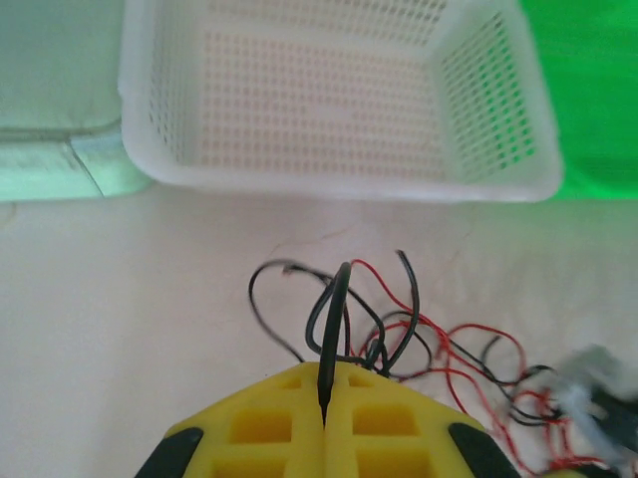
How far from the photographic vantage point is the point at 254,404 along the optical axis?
2.83 inches

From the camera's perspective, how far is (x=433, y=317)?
378 mm

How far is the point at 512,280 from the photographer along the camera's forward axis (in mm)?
415

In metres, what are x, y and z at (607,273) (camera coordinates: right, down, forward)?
(0.336, 0.041, 0.452)

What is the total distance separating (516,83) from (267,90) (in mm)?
242

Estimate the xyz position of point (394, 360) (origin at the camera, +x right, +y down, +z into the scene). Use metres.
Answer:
(0.068, 0.111, 0.355)

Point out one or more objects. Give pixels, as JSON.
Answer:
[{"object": "black cable", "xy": [336, 304]}]

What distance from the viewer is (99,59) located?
26.6cm

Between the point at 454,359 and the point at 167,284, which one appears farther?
the point at 454,359

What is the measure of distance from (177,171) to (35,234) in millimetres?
155

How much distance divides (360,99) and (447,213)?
6.08 inches

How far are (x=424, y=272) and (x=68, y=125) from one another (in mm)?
318

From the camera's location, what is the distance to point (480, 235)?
16.56 inches

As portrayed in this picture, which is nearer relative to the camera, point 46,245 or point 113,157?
point 113,157

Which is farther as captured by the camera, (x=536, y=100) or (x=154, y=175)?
(x=536, y=100)

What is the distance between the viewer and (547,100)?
353 mm

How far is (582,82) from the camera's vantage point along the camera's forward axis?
53.3 cm

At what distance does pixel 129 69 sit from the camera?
10.09 inches
